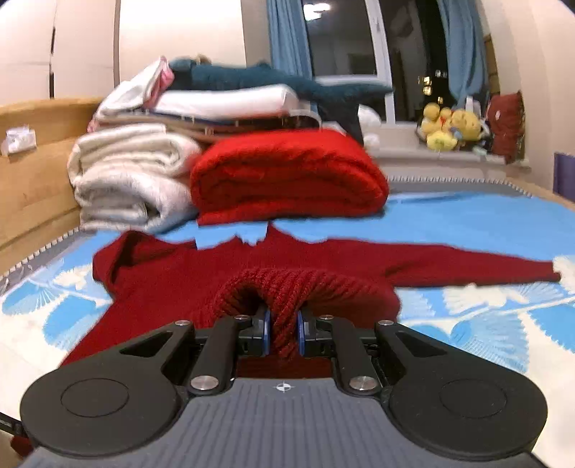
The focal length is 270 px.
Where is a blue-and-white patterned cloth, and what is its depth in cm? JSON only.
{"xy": [72, 304], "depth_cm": 44.6}
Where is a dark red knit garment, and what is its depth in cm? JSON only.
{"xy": [158, 283], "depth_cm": 48.1}
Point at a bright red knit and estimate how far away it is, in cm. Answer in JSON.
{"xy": [282, 172], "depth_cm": 72.5}
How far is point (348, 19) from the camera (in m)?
1.773
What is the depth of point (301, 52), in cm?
179.7
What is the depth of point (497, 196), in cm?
85.0
